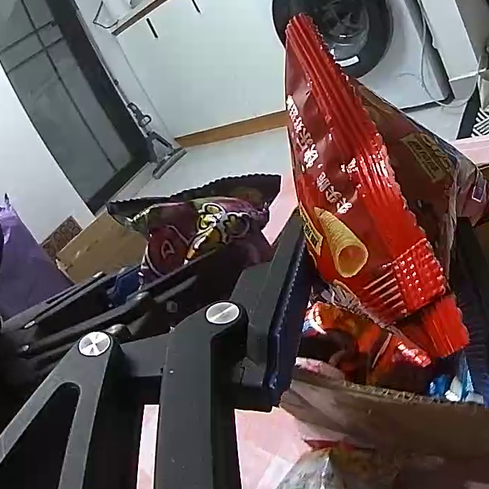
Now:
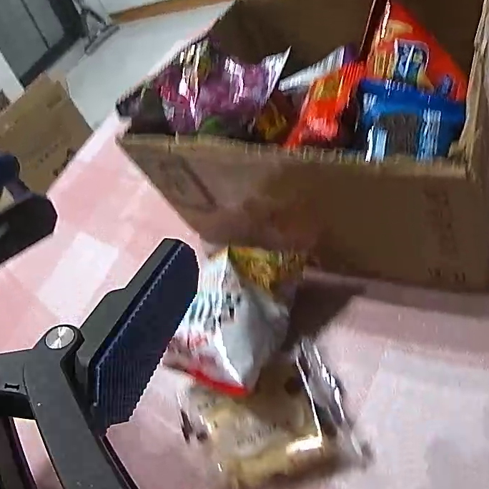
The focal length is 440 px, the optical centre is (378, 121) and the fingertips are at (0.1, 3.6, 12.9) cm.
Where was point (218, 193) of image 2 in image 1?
[317, 404]
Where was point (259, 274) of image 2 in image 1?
[359, 470]
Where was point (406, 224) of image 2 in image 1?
out of view
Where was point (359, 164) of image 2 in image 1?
[460, 407]
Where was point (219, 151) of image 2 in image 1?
[319, 380]
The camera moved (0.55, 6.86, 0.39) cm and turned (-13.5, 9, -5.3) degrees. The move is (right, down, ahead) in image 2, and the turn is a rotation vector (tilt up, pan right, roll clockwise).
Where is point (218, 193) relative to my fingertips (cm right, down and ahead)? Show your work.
Same point in image 1: (317, 404)
Lens distortion: too large to triangulate
Estimated depth ≈ 24.7 cm
Right of the camera ≈ -9.5 cm
Down from the camera ≈ 4.3 cm
Offset = (right, down, depth) - fingertips = (-9.5, 4.3, 24.7) - (0.1, 3.6, 12.9) = (-9.6, 0.7, 11.8) cm
Would the fingertips close on that exact spot? no
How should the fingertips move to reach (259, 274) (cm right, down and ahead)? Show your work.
Same point in image 1: (359, 470)
Lens distortion: too large to triangulate
Estimated depth ≈ 23.3 cm
Right of the camera ≈ -6.8 cm
Down from the camera ≈ 8.7 cm
Offset = (right, down, depth) - fingertips = (-6.8, 8.7, 23.3) - (0.1, 3.6, 12.9) = (-6.9, 5.1, 10.4) cm
Would the fingertips close on that exact spot? no
